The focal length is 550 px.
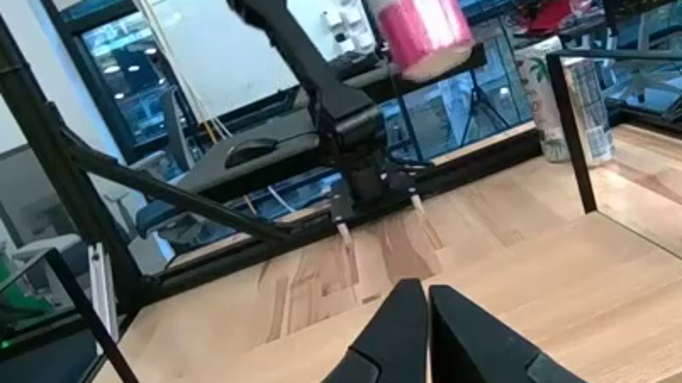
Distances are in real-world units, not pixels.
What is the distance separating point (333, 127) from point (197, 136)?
9.626 ft

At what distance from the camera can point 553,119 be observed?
65.9 cm

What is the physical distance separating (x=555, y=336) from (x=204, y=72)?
11.030 ft

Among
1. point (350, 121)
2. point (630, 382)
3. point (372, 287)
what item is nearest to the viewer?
point (630, 382)

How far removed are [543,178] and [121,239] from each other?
0.57m

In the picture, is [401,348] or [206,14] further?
[206,14]

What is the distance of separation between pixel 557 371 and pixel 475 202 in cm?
63.4

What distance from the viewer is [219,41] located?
339.5cm

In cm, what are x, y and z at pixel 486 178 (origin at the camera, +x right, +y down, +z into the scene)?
(20.2, -1.7, 75.0)

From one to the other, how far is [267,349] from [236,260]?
367mm

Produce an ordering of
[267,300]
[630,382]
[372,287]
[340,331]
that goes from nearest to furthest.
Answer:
1. [630,382]
2. [340,331]
3. [372,287]
4. [267,300]

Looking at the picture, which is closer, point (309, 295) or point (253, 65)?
point (309, 295)

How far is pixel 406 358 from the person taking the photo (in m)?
0.07

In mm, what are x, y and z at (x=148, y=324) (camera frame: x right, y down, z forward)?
(-247, 172, 724)

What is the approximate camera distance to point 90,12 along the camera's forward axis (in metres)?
3.65

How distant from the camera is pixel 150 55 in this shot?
11.935ft

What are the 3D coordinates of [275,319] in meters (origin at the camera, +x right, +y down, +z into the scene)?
(-0.069, 0.138, 0.593)

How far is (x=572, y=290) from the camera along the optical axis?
349 millimetres

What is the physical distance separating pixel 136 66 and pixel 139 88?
0.14 m

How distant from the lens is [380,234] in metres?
0.70

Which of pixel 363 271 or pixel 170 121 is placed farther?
pixel 170 121

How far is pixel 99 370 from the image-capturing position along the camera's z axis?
0.65m

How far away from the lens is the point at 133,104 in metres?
3.73
